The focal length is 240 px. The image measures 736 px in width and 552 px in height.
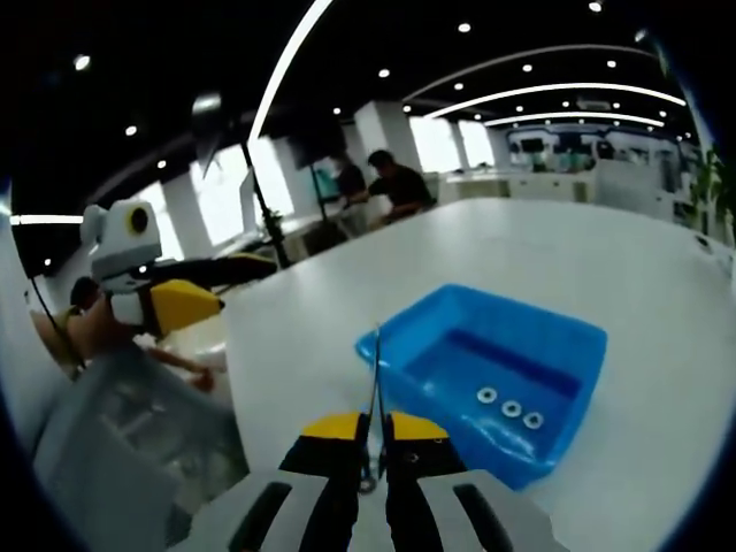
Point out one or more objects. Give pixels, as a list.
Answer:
- container [397,360]
- tweezers [376,392]

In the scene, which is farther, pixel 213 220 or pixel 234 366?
pixel 213 220

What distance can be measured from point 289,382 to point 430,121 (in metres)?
5.691

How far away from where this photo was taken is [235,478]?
0.461ft

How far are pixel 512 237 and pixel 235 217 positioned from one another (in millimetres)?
3971

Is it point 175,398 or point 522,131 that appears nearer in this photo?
point 175,398

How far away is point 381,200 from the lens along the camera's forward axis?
13.374ft

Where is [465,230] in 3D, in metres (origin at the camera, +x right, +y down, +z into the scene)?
(0.248, -0.168, 0.600)

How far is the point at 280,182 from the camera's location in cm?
356.3

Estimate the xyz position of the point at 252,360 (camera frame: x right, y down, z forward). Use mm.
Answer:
(-170, 95, 307)

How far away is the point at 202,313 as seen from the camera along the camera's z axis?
10.9 cm

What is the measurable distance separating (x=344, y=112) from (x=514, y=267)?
14.348 ft

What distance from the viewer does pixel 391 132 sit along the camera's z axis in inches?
125.74

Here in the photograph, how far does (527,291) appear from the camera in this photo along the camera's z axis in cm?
28.1

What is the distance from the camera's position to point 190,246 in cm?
306.5

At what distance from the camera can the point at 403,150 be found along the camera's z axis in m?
3.398

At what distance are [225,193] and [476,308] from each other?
162.94 inches

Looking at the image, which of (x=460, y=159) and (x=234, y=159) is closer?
(x=234, y=159)
